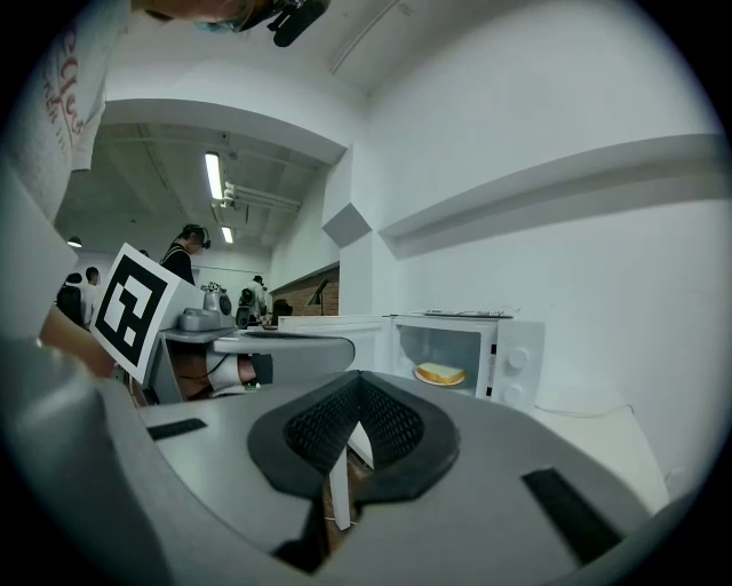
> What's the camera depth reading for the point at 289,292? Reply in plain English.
Somewhere near 341 centimeters.
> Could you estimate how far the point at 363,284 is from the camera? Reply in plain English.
Roughly 103 centimeters.
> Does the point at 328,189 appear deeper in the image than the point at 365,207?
Yes
